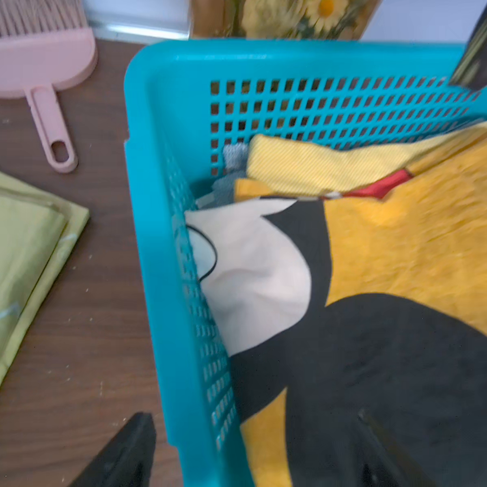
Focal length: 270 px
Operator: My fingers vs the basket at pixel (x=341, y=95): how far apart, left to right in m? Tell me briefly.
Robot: Looks like 0.066m right.
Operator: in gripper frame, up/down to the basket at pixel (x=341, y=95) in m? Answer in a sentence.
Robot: Shift 0.094m up to line up.
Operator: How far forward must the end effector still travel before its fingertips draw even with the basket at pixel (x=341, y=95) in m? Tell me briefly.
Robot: 0.168m in the pointing direction.
